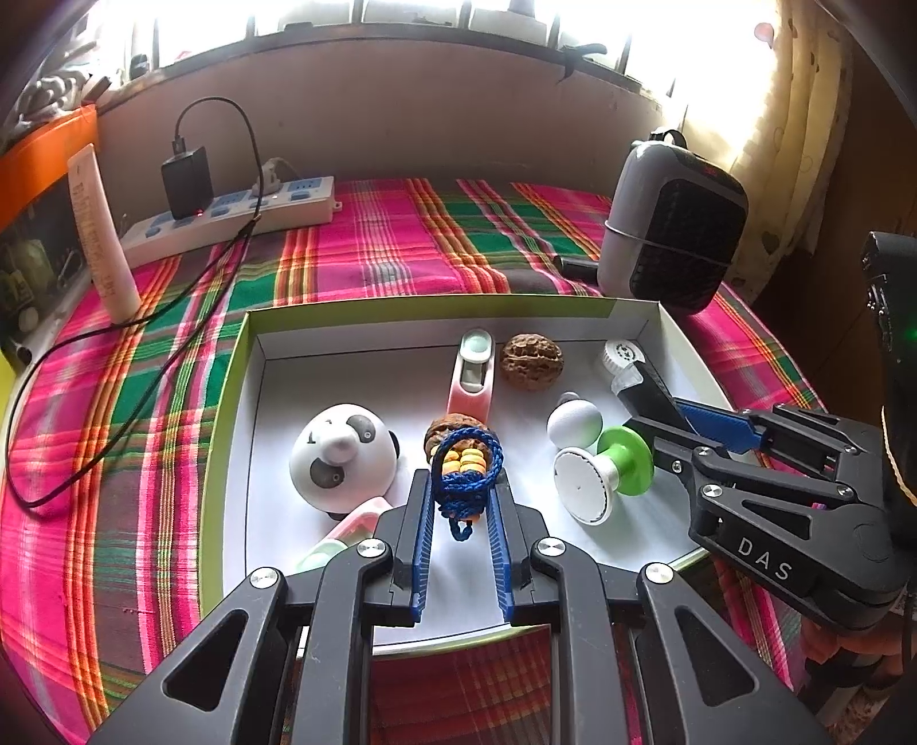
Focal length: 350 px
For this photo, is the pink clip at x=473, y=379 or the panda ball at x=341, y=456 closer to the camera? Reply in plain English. Weighing the pink clip at x=473, y=379 against the panda ball at x=341, y=456 for camera distance, the nearer is the panda ball.
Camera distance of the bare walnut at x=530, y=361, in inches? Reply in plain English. The camera sees the bare walnut at x=530, y=361 at a depth of 6.4 inches.
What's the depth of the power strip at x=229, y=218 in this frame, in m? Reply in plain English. Along the camera's viewing axis, the power strip at x=229, y=218 is 0.242 metres out.
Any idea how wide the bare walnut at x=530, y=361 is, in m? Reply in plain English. The width of the bare walnut at x=530, y=361 is 0.032 metres.
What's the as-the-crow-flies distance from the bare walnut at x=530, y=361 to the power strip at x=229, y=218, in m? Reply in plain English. Measured in 3D, the distance from the bare walnut at x=530, y=361 to the power strip at x=229, y=218 is 0.289 metres.
